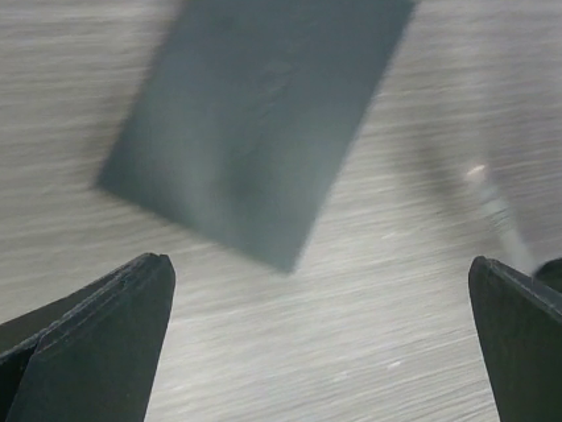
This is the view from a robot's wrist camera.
I'd like the distance from the camera to the point at x=284, y=317. (Unit: mm)
Answer:
282
Camera-to-point at x=553, y=332 range? (Unit: mm)
Answer:
92
Estimate the distance that separates the point at x=553, y=332 and the point at x=15, y=65. (Unit: mm)
Answer:
239
Estimate the distance between the camera and the point at x=317, y=4. (Unit: mm)
Answer:
249
whether the point at x=491, y=397 is farther from the viewer than the point at x=542, y=271
Answer yes or no.
Answer:
yes
